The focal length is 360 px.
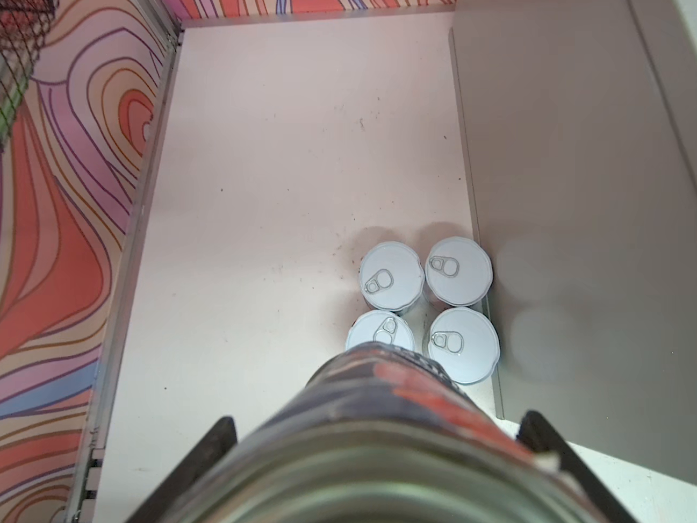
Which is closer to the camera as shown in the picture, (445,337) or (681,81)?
(681,81)

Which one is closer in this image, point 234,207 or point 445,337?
point 445,337

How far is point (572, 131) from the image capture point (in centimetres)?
21.0

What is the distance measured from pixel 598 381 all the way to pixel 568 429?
6.3 centimetres

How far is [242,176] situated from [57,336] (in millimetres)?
292

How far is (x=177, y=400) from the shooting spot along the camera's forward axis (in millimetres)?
463

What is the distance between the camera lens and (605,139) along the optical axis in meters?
0.178

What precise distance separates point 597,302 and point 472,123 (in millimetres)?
319

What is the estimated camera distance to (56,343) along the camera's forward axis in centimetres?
47.8

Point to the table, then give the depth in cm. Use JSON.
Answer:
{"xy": [278, 151], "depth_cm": 54.0}

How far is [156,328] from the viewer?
490mm

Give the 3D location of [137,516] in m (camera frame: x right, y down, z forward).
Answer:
(-0.037, 0.042, 0.070)

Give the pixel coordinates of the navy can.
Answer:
(389, 407)

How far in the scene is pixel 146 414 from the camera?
464 millimetres

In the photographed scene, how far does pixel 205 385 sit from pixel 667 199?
1.550ft

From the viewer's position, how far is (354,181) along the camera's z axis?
1.682 ft

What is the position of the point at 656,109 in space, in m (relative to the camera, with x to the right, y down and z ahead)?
(0.132, -0.061, 0.141)

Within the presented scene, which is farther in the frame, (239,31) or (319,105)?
(239,31)

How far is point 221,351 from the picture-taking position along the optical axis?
47.0 cm
